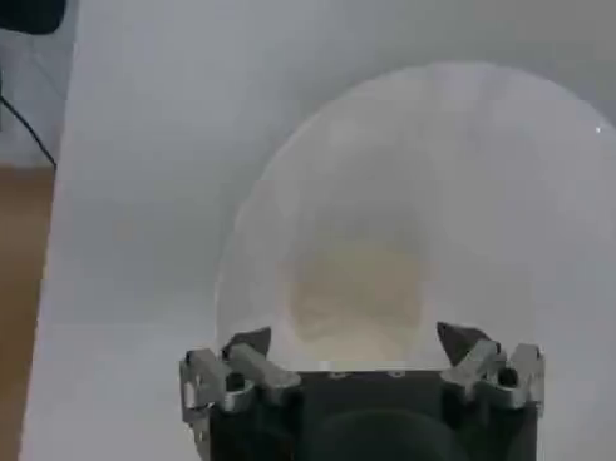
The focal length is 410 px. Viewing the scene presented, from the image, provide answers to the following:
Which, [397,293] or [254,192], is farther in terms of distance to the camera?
[397,293]

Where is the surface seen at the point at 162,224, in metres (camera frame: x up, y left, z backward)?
(0.003, 0.086, -0.250)

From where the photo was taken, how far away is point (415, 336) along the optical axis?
0.857 feet

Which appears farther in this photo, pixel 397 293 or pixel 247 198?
pixel 397 293

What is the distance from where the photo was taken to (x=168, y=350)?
0.252 m

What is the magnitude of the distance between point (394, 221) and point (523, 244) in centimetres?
9.3

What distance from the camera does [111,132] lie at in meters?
0.247

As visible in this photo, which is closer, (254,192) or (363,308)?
(254,192)

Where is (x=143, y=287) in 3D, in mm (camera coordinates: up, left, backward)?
(-34, 97, -250)

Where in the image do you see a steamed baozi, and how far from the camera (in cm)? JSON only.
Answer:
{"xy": [355, 298], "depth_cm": 25.6}

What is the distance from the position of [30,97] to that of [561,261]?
2.687 feet

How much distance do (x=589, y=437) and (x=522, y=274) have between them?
0.132m

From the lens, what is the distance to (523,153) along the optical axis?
257 mm

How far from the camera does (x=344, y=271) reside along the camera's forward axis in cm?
25.5

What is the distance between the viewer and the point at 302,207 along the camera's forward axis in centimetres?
24.4

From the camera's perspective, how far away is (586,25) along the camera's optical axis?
0.273m

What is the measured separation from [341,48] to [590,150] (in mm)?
173

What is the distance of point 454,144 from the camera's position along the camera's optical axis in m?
0.254
